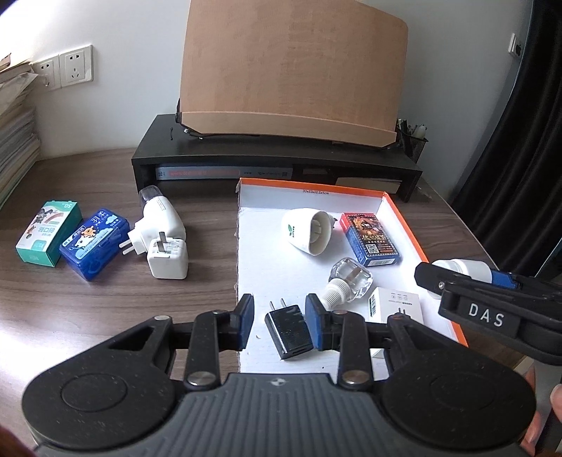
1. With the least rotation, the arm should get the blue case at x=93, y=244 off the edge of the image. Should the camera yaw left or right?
right
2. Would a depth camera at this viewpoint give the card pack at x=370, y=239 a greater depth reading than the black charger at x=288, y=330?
yes
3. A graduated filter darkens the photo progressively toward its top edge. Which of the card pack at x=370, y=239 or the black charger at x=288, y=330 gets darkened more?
the card pack
